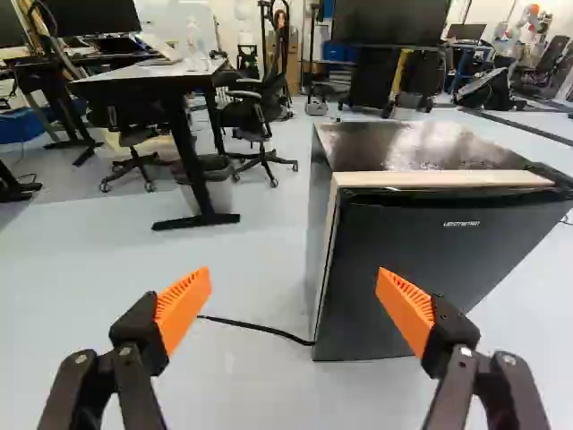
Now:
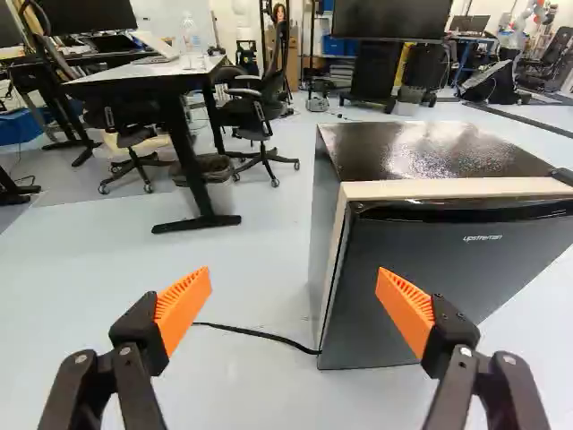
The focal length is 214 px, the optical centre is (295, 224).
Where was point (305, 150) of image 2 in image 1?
[303, 152]
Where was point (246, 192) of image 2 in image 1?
[246, 191]
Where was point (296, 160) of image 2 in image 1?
[295, 162]
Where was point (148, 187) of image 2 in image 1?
[149, 186]
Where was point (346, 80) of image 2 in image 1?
[344, 85]
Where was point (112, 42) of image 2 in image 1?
[116, 44]
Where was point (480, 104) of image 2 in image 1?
[476, 110]
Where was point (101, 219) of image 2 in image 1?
[102, 217]
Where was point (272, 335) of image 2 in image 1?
[268, 328]
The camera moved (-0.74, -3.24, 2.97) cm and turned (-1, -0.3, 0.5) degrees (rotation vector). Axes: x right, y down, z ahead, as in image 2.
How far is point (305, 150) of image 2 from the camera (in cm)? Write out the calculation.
Match in image 1: (303, 152)
Lens distortion: small
With the camera's turn undone = (303, 152) rotated by (1, 0.3, -0.5) degrees = (304, 148)
Shift in y = 148 - 150 = -2 px, too small to triangulate
Estimated depth ≈ 238.7 cm
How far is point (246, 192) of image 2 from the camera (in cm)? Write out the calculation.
Match in image 1: (246, 191)
Lens distortion: small
With the camera's turn undone = (246, 191) rotated by (1, 0.3, -0.5) degrees = (247, 188)
Shift in y = 188 - 192 = -4 px, too small to triangulate
Estimated depth ≈ 176.1 cm
